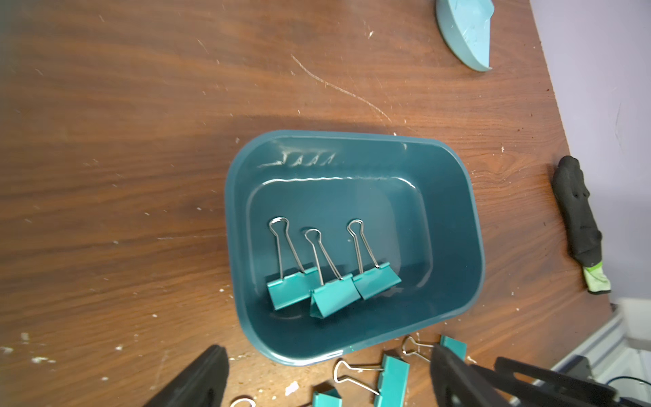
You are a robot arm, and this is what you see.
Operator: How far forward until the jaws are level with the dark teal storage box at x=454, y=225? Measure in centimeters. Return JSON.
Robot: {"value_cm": 16.9}
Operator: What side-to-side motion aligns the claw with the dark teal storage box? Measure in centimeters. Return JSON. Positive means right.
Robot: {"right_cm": 14.9}
